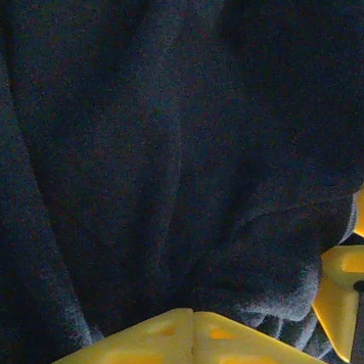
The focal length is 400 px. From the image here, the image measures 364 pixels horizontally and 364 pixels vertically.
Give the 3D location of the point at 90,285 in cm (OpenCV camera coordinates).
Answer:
(-2.5, 2.8, 10.9)

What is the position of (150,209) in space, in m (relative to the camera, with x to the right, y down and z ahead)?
(-0.009, 0.008, 0.114)

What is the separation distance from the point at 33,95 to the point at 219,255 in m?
0.068

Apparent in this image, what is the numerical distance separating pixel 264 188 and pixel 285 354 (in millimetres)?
69

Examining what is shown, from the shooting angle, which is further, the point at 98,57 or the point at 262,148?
the point at 262,148

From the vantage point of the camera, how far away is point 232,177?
135mm

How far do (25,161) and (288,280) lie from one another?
8.0 cm

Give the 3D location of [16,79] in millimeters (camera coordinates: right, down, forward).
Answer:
(-41, -25, 99)

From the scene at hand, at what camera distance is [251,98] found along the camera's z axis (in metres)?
0.149

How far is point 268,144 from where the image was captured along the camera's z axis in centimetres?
14.2

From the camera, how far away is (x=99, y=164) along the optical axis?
106 mm

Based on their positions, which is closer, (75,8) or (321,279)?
(75,8)

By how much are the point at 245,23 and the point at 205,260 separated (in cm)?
9.4

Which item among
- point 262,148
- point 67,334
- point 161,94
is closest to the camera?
point 67,334

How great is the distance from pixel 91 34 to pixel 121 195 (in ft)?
0.149

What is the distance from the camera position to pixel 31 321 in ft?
0.313

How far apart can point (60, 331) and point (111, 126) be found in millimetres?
53

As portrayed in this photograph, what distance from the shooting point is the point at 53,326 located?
94 mm

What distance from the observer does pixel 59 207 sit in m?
0.104

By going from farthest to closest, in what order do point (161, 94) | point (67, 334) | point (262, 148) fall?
1. point (262, 148)
2. point (161, 94)
3. point (67, 334)

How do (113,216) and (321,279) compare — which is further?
(321,279)

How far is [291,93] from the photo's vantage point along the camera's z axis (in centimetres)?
14.8

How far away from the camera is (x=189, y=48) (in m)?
0.132
